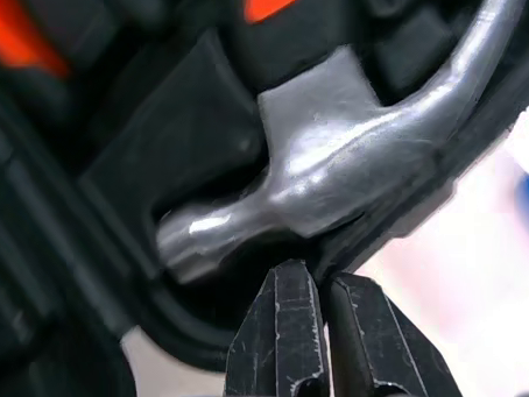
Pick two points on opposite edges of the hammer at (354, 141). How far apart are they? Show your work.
Physical span ≈ 3.5 cm
Edge pixels: (311, 69), (384, 192)
Span in pixels = √((384 − 311)² + (192 − 69)²) = 143 px
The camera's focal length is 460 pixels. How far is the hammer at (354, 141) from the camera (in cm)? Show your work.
Depth = focal length × physical span ÷ span in pixels = 460 × 3.5 ÷ 143 = 11.3 cm
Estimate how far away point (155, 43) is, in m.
0.116
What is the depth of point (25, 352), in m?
0.120
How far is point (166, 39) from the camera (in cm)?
11.5
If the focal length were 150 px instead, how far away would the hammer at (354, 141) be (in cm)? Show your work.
Depth = focal length × physical span ÷ span in pixels = 150 × 3.5 ÷ 143 = 3.7 cm
